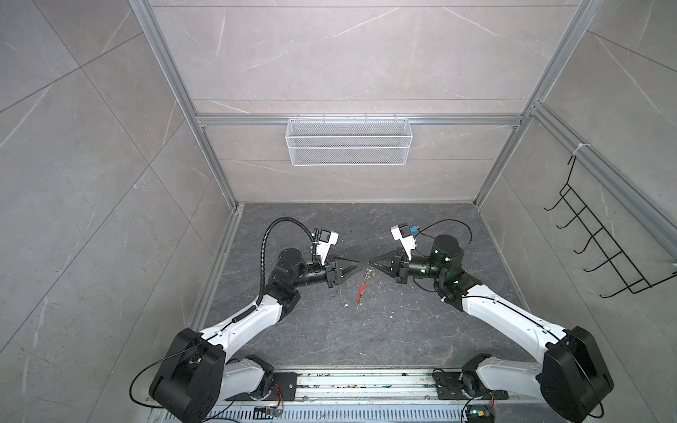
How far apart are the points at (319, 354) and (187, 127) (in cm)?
90.7
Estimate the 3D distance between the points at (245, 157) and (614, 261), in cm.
123.8
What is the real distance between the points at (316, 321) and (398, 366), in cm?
29.5
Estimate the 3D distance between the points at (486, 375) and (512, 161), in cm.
82.3
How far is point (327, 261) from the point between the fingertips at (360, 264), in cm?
10.0
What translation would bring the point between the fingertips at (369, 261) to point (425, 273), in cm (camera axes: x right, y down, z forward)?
14.3, 2.5, -3.0
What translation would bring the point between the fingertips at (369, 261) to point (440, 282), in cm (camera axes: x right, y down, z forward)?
16.6, 3.9, -7.8
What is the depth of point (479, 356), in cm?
68.9
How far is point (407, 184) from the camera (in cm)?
118.7
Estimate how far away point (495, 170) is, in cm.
109.4
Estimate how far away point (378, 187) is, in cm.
120.2
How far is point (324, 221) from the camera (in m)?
1.166
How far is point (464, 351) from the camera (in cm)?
81.9
